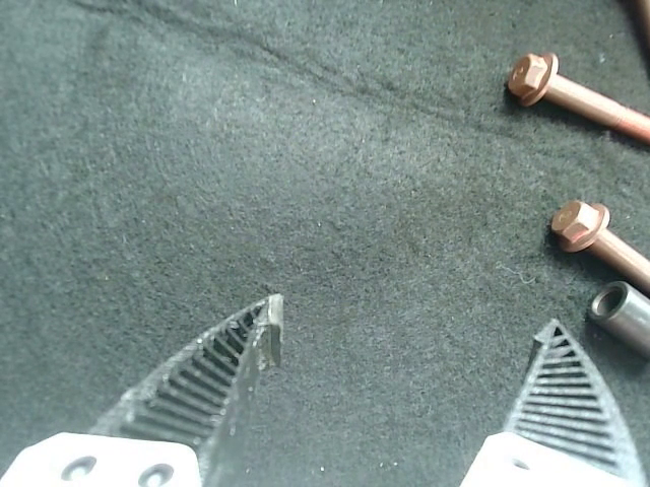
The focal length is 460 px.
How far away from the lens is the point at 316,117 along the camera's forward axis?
0.160 m

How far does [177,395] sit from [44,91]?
112mm

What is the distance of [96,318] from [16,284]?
24 mm

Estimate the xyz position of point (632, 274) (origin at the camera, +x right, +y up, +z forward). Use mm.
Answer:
(109, -13, 159)

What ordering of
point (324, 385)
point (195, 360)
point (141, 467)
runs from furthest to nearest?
1. point (324, 385)
2. point (195, 360)
3. point (141, 467)

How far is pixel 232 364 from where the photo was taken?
0.327ft

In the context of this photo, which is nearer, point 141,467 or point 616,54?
point 141,467

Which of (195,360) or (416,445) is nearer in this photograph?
(195,360)

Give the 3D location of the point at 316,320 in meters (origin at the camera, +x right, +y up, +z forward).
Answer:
(0.000, -0.026, 0.146)

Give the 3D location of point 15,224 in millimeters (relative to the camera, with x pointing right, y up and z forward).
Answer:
(-89, 4, 136)

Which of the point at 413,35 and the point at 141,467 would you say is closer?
the point at 141,467

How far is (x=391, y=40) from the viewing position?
0.565 ft

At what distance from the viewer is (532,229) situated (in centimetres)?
16.6

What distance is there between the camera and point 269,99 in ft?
0.519

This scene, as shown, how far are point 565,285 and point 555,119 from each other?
0.212 feet

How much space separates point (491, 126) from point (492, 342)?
0.259 feet

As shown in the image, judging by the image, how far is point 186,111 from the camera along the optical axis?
5.99 inches

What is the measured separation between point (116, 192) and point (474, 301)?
0.399 ft

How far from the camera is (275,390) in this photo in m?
0.140

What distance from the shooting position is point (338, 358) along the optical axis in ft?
0.474

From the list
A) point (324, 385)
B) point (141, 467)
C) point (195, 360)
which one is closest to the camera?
point (141, 467)

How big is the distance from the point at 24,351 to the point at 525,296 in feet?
0.518

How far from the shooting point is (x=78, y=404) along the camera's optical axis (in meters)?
0.129
